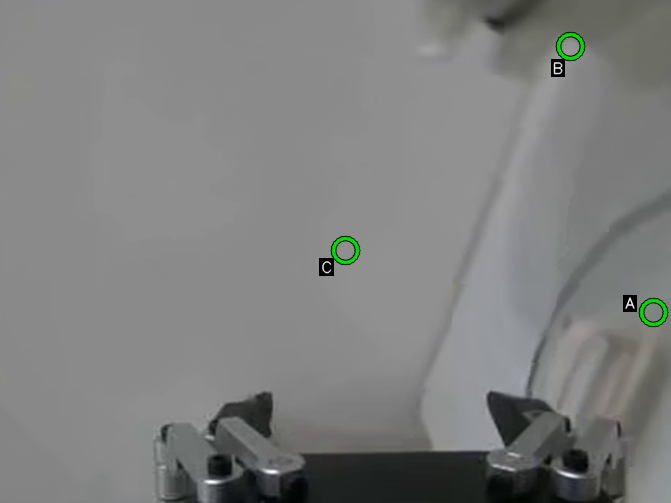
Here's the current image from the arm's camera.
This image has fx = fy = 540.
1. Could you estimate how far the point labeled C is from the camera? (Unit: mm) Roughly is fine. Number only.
705
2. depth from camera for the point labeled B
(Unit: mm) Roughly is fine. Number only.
605
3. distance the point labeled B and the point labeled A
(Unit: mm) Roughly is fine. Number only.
378
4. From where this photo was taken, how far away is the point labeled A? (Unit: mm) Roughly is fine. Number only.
347
